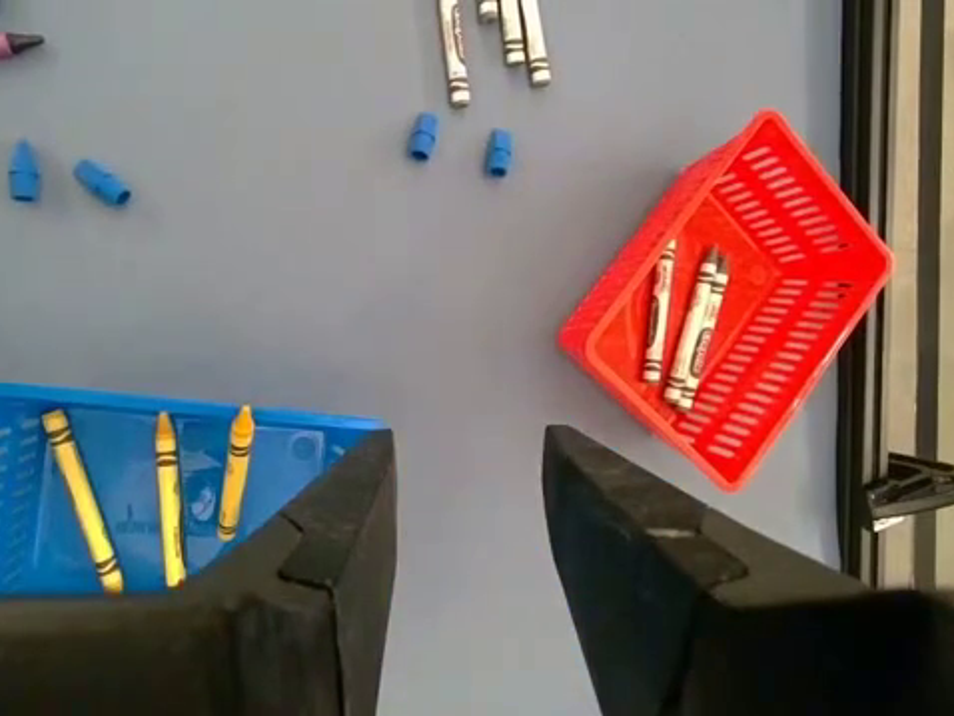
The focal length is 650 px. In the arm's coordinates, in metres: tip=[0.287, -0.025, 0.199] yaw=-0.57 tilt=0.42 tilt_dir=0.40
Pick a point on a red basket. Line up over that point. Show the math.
Red basket: pixel (755, 202)
Where the gripper would land: (326, 388)
Offset right in the picture ~ 0.226 m
Offset up in the picture ~ 0.097 m
Picture right, in the arm's axes = (cos(yaw), sin(yaw)) = (cos(-0.57), sin(-0.57)) = (0.842, -0.540)
Picture up, in the arm's axes = (-sin(yaw), cos(yaw)) = (0.540, 0.842)
Move = offset right * picture right + offset up * picture up = 0.226 * (0.842, -0.540) + 0.097 * (0.540, 0.842) = (0.243, -0.040) m
Goal = tip + move = (0.287, -0.025) + (0.243, -0.040) = (0.530, -0.065) m
Distance to move = sqrt(0.243**2 + (-0.040)**2) = 0.246 m
Lined up before the move (within 0.02 m)? 0.246 >= 0.02, so no
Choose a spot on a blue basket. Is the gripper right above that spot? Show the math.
Blue basket: pixel (14, 545)
Where the gripper would land: (326, 388)
Offset right in the picture ~ -0.128 m
Offset up in the picture ~ -0.061 m
Picture right, in the arm's axes = (cos(yaw), sin(yaw)) = (cos(-0.57), sin(-0.57)) = (0.842, -0.540)
Picture up, in the arm's axes = (-sin(yaw), cos(yaw)) = (0.540, 0.842)
Move = offset right * picture right + offset up * picture up = -0.128 * (0.842, -0.540) + (-0.061) * (0.540, 0.842) = (-0.141, 0.018) m
Goal = tip + move = (0.287, -0.025) + (-0.141, 0.018) = (0.146, -0.007) m
Distance to move = sqrt((-0.141)**2 + 0.018**2) = 0.142 m
Lined up (within 0.02 m)? 0.142 >= 0.02, so no
